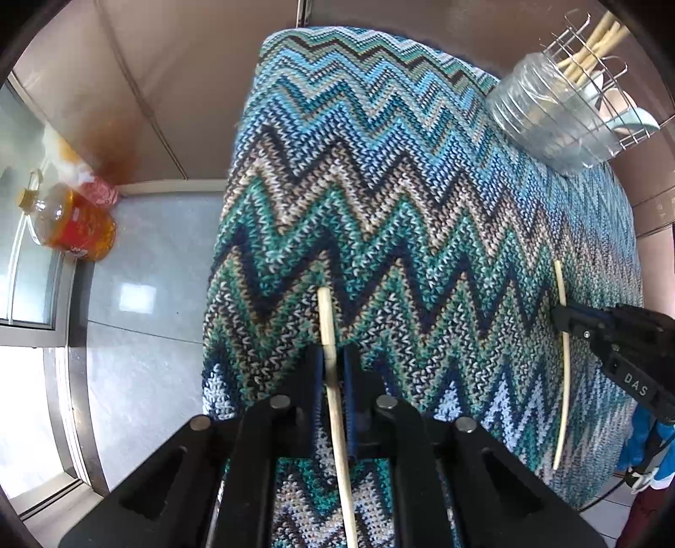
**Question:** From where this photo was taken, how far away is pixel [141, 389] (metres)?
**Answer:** 0.505 metres

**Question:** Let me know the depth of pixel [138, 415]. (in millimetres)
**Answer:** 489 millimetres

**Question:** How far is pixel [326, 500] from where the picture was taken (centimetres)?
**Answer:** 10.2 centimetres

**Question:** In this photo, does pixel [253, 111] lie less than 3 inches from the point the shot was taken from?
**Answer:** No

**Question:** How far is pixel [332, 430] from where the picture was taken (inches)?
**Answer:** 4.3 inches

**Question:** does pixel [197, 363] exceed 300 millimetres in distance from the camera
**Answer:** Yes

